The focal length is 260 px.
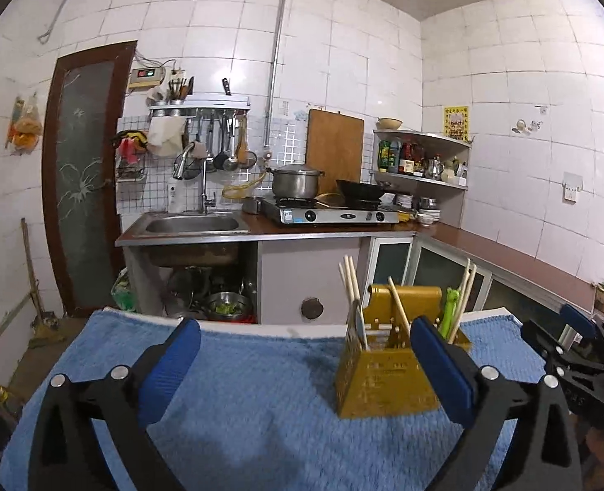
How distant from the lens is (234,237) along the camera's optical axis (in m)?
1.005

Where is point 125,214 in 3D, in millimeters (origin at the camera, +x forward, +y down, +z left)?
(1290, -190, 1078)

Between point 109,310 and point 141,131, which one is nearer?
point 109,310

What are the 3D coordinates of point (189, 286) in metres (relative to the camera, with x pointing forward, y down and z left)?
(1.379, 0.238, 0.659)

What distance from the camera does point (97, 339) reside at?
0.323 meters

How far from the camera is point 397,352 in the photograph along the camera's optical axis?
242 mm

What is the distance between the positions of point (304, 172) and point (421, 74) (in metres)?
1.658

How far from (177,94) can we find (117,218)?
0.830 metres

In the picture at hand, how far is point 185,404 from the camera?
267 millimetres

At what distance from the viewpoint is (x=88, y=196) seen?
1.164 m

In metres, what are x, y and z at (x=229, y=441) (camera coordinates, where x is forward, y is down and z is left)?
(0.227, 0.231, 0.086)

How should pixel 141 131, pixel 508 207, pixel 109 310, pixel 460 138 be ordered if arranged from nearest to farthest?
pixel 109 310
pixel 141 131
pixel 508 207
pixel 460 138

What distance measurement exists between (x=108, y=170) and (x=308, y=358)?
1.544 meters

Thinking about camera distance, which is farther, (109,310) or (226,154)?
(226,154)

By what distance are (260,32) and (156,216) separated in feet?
4.356

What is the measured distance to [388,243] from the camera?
133.6cm

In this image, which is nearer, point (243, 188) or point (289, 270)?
point (289, 270)

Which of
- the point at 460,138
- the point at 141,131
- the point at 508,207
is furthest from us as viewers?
the point at 460,138

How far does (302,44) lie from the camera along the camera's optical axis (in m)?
1.339

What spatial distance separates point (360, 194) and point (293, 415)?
128.0 centimetres

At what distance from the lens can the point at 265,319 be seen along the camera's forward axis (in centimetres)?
123.0

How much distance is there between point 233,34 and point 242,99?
19.62 inches

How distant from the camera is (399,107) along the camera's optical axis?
1.753 metres
